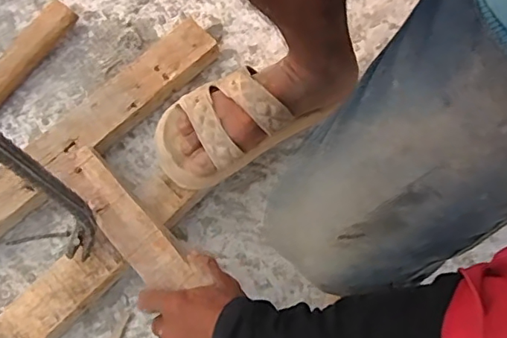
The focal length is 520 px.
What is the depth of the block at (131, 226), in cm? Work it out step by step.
Edge pixels: (69, 149), (200, 286)
True size ≈ 20.2 cm
Size in the image = sqrt((200 - 69)^2 + (286 - 149)^2) = 190 px
Distance from the camera = focal length * true size / size in the image = 520 * 20.2 / 190 = 55.3 cm
